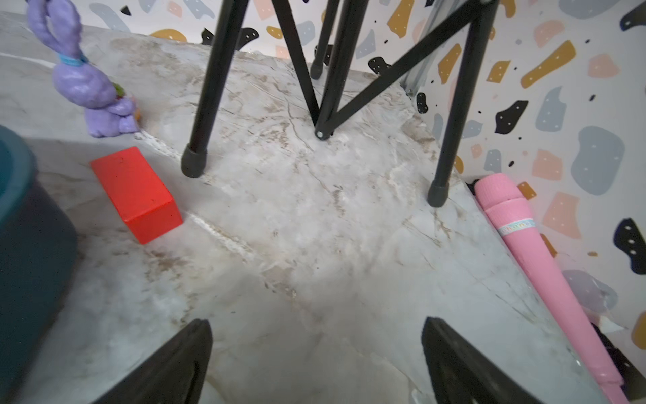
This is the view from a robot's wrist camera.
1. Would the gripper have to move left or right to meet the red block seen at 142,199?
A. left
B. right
A
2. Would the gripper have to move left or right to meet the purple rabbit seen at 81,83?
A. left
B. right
A
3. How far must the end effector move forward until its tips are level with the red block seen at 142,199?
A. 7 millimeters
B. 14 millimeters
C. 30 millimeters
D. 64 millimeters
D
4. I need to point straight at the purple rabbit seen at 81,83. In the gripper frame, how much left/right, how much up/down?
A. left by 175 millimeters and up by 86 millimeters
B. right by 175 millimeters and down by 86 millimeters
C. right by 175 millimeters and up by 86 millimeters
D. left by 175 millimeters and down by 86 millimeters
A
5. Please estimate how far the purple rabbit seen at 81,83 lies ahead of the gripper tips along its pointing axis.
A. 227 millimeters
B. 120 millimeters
B
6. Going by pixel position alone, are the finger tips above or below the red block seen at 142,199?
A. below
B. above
A
